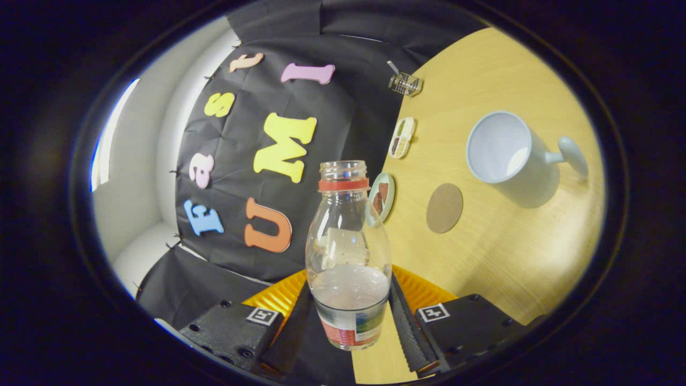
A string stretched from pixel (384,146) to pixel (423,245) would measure 0.590 m.
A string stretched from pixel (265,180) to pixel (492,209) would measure 0.899 m.
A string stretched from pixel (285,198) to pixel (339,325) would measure 0.801 m.
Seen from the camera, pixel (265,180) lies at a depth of 0.819 m.
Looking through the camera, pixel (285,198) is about 0.832 m away.
